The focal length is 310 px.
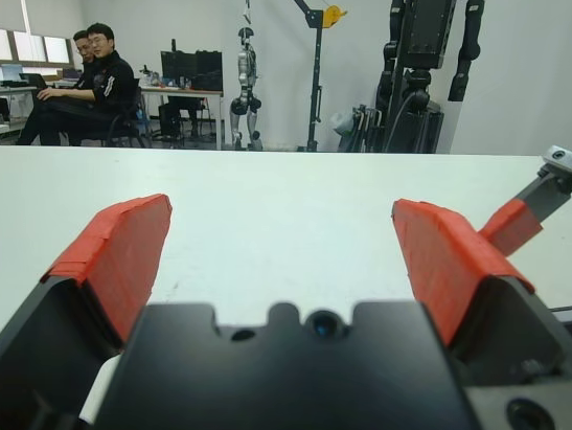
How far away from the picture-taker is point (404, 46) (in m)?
1.522

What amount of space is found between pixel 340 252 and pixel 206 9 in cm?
414.7

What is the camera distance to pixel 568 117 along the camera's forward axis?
66.96 inches

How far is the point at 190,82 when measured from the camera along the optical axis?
327.0 cm

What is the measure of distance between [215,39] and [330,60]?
6.050 feet

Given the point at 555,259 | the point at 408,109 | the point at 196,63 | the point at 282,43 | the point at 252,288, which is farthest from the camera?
the point at 196,63

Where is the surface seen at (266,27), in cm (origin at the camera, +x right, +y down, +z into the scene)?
(-14.6, -137.1, 239.4)

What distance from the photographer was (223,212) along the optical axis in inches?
15.26

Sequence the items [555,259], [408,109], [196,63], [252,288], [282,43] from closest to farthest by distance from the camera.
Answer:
[252,288], [555,259], [408,109], [282,43], [196,63]

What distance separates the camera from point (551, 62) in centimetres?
166.4

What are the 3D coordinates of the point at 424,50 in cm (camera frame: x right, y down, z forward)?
(63.5, -75.4, 149.8)

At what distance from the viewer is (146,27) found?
3736mm

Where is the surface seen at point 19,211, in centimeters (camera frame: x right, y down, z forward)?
(-30.5, -0.4, 35.5)

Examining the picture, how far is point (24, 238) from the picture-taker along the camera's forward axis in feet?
0.971

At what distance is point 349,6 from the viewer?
7.873 feet

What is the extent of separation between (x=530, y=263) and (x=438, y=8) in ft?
5.072

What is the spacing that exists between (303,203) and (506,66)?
6.265 feet

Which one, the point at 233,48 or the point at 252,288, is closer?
the point at 252,288

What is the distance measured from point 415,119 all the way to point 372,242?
4.638ft

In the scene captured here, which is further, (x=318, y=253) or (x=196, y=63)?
(x=196, y=63)

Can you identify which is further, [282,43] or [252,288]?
[282,43]

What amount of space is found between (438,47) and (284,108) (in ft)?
4.252

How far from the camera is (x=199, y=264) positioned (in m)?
0.272
